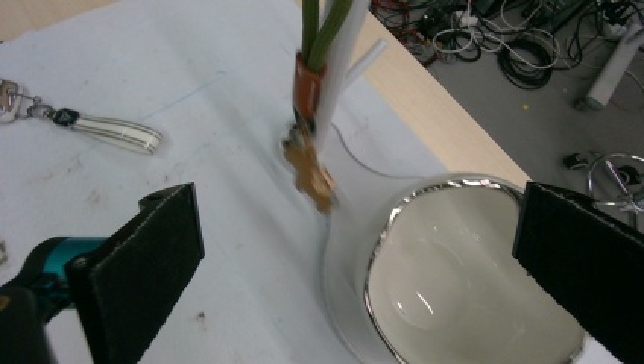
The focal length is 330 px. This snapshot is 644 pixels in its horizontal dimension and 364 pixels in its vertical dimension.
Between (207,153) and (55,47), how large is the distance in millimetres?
176

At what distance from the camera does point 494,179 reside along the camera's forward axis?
19.2cm

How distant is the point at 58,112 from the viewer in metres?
0.271

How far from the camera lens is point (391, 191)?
0.283m

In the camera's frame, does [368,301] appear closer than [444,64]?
Yes

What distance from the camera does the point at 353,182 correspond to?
28.1 centimetres

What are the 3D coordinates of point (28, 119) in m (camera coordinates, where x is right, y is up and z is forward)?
(-0.245, 0.052, 0.274)

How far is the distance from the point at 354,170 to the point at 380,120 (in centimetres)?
6.9

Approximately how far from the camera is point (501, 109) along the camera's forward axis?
1.166 m

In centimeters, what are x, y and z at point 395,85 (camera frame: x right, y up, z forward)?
(8.1, 10.5, 36.0)

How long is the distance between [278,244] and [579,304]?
0.216 m

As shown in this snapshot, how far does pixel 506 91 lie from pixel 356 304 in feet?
4.016

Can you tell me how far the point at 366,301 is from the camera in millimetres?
196

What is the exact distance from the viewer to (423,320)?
251 millimetres

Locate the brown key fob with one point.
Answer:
(310, 172)

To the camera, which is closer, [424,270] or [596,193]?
[424,270]

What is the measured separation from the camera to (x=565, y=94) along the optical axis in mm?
1230

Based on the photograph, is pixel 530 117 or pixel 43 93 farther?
pixel 530 117
